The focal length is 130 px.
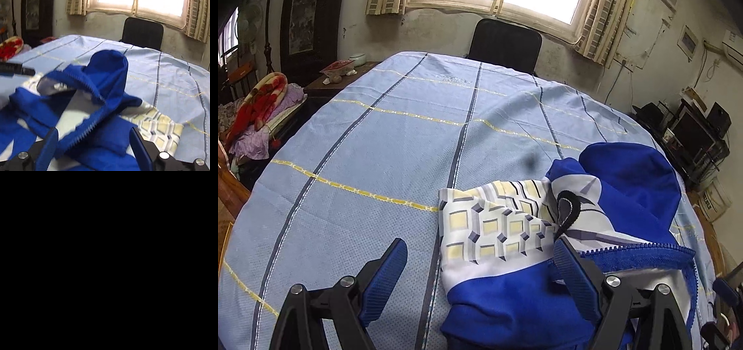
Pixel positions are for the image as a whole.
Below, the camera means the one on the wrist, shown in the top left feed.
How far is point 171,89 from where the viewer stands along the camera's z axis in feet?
1.26

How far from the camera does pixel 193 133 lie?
9.38 inches

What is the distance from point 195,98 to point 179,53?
1109 millimetres

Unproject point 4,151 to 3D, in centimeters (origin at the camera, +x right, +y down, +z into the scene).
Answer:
(-16.7, 10.8, 15.3)

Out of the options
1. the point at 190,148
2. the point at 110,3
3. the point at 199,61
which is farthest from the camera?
the point at 110,3

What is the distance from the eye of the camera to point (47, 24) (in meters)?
1.59

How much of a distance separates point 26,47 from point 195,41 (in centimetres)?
201.0

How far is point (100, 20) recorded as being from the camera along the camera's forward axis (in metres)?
1.44

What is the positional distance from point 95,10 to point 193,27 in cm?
108.9

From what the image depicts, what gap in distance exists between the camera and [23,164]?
2.19 inches

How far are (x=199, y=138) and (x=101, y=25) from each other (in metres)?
1.50

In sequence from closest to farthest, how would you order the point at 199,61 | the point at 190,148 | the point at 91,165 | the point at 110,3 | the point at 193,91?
the point at 91,165
the point at 190,148
the point at 193,91
the point at 199,61
the point at 110,3

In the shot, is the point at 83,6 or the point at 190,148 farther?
the point at 83,6

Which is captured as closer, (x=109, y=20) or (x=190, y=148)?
(x=190, y=148)

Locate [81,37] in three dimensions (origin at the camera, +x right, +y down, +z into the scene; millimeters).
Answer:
(-139, -293, 757)

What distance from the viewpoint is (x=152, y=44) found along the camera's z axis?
128.2cm

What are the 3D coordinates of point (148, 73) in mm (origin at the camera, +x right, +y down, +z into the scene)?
(156, -42, 452)

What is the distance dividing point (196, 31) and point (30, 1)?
2065 millimetres

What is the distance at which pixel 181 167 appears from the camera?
0.209 ft

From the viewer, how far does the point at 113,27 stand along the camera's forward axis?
1.42 m

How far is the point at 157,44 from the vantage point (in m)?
1.27

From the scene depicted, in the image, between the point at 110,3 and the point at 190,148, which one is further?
the point at 110,3

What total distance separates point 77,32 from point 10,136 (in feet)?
5.34
